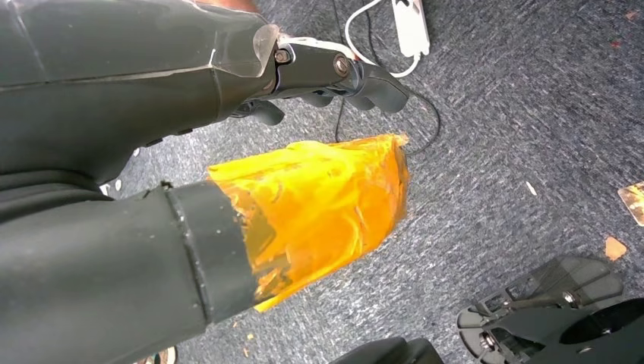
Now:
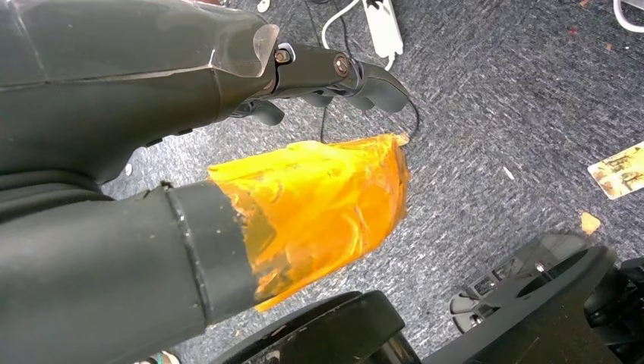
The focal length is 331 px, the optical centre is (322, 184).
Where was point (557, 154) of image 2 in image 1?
[586, 173]
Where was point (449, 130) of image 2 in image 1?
[472, 139]
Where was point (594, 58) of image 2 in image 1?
[636, 75]
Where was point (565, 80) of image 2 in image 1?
[602, 96]
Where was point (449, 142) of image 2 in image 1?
[470, 151]
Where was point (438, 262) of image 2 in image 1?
[448, 273]
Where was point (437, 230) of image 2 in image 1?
[450, 241]
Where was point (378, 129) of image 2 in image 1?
[396, 131]
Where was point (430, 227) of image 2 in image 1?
[442, 236]
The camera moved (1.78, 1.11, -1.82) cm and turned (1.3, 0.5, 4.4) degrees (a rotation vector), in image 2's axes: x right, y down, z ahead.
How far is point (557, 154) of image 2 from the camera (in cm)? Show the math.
In image 1: (586, 173)
Lens distortion: small
With the camera's turn undone = (586, 173) rotated by (-1.3, -0.5, -4.4) degrees = (580, 161)
Parallax in x = 580 − 557 = 23 px
Pixels from centre = 580 − 322 = 258 px
Depth = (focal length × move right − pixels from centre × move ahead) / parallax = (331 × 1.78 − 258 × (-1.82)) / 23 = (589.18 − (-469.56)) / 23 = 1058.74 / 23 = 46.0 cm
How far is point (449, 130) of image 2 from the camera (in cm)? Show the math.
In image 1: (472, 139)
Lens distortion: small
With the camera's turn undone = (472, 139) rotated by (-1.3, -0.5, -4.4) degrees = (464, 136)
Parallax in x = 464 − 449 = 15 px
Pixels from centre = 464 − 322 = 142 px
Depth = (focal length × move right − pixels from centre × move ahead) / parallax = (331 × 1.78 − 142 × (-1.82)) / 15 = (589.18 − (-258.44)) / 15 = 847.62 / 15 = 56.5 cm
